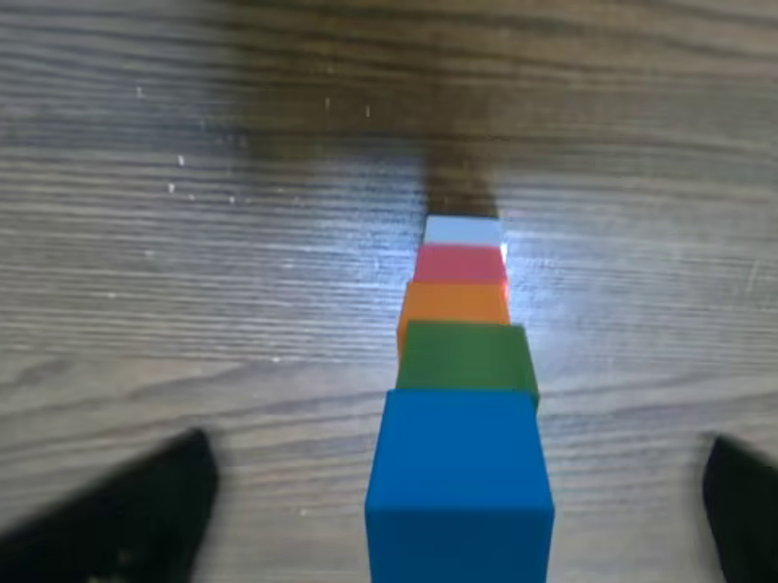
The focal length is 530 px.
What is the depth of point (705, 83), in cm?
16.9
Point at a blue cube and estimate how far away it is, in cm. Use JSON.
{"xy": [487, 451], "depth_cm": 8.5}
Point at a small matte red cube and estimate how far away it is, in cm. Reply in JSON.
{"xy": [451, 264], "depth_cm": 14.9}
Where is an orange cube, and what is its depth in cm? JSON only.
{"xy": [448, 302], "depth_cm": 12.7}
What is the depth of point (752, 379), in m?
0.218
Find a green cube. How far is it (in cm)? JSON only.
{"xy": [457, 355], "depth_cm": 10.6}
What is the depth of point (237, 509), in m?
0.246
